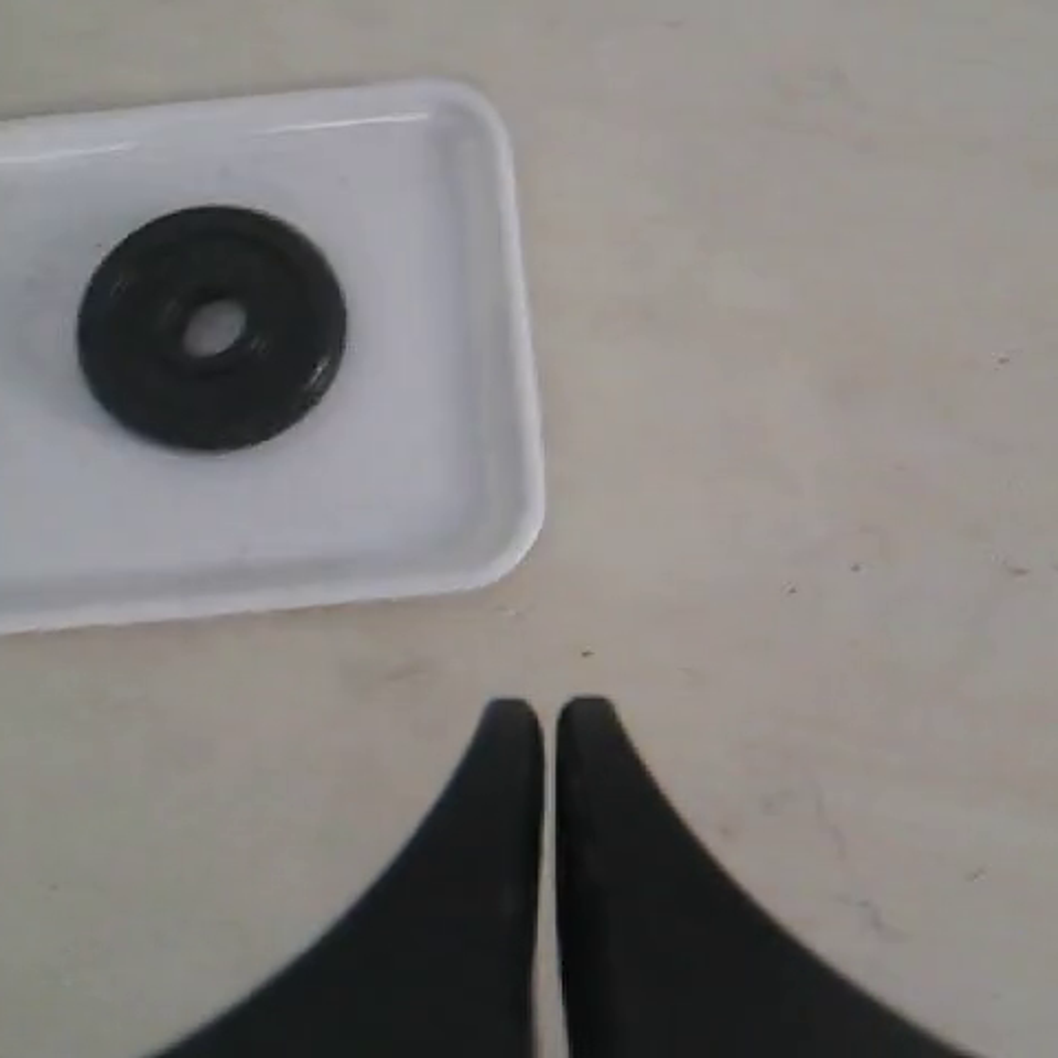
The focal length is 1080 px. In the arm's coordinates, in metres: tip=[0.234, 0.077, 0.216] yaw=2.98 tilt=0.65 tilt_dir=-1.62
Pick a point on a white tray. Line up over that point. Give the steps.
White tray: at (483, 508)
Going straight down, the gripper lands at: (607, 791)
Offset right in the picture ≈ -0.041 m
Offset up in the picture ≈ 0.090 m
Picture right, in the arm's axes = (cos(yaw), sin(yaw)) = (cos(2.98), sin(2.98)) = (-0.987, 0.161)
Picture up, in the arm's axes = (-sin(yaw), cos(yaw)) = (-0.161, -0.987)
Move = offset right × picture right + offset up × picture up = -0.041 × (-0.987, 0.161) + 0.090 × (-0.161, -0.987) = (0.026, -0.095) m
Goal = tip + move = (0.234, 0.077) + (0.026, -0.095) = (0.260, -0.018) m
Length of the move = √(0.026² + (-0.095)²) = 0.098 m
Lined up before moving (within 0.02 m)? 0.098 ≥ 0.02, so no
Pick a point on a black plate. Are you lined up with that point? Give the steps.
Black plate: at (212, 329)
Going straight down, the gripper lands at: (607, 791)
Offset right in the picture ≈ -0.139 m
Offset up in the picture ≈ 0.155 m
Picture right, in the arm's axes = (cos(yaw), sin(yaw)) = (cos(2.98), sin(2.98)) = (-0.987, 0.161)
Picture up, in the arm's axes = (-sin(yaw), cos(yaw)) = (-0.161, -0.987)
Move = offset right × picture right + offset up × picture up = -0.139 × (-0.987, 0.161) + 0.155 × (-0.161, -0.987) = (0.112, -0.175) m
Goal = tip + move = (0.234, 0.077) + (0.112, -0.175) = (0.346, -0.098) m
Length of the move = √(0.112² + (-0.175)²) = 0.208 m
Lined up (within 0.02 m)? 0.208 ≥ 0.02, so no
